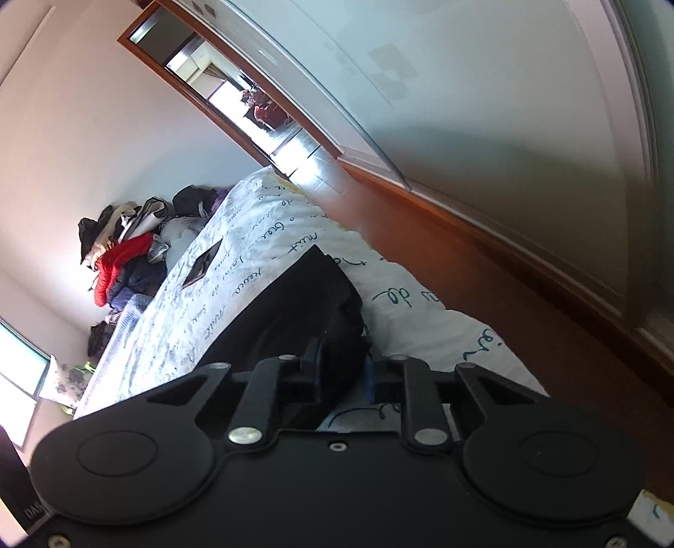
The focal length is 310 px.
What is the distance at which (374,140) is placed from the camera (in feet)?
2.716

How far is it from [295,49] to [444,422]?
0.799m

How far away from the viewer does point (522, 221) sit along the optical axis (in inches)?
18.59

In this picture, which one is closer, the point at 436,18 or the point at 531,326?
the point at 436,18

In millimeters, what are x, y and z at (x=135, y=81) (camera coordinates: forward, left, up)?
(1678, 1590, 1493)

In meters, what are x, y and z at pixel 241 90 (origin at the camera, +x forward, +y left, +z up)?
(3.628, 1.372, 2.539)

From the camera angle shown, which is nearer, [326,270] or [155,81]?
[326,270]

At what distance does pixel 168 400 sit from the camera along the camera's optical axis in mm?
69

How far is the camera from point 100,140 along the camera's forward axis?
5.893 feet

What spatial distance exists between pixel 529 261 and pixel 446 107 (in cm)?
31.5

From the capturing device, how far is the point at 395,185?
1033mm

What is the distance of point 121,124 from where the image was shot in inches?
71.22

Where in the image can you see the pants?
(295,303)

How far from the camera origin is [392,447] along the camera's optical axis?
55 millimetres

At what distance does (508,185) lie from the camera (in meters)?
0.421

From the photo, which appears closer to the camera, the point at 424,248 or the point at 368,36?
the point at 368,36

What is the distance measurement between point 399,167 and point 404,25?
609 mm

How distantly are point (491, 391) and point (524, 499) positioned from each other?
44 millimetres
